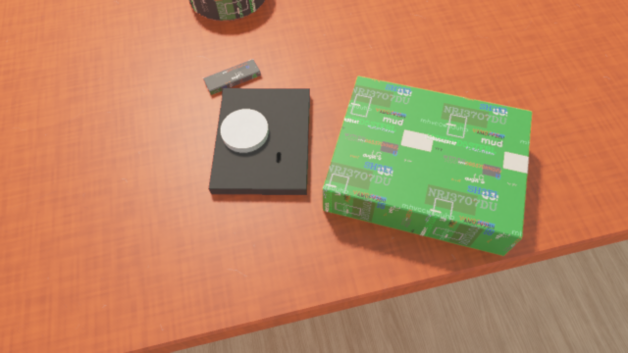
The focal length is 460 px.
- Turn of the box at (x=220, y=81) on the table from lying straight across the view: 27°
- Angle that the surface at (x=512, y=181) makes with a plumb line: 90°
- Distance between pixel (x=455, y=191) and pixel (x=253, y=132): 17 centimeters
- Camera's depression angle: 62°
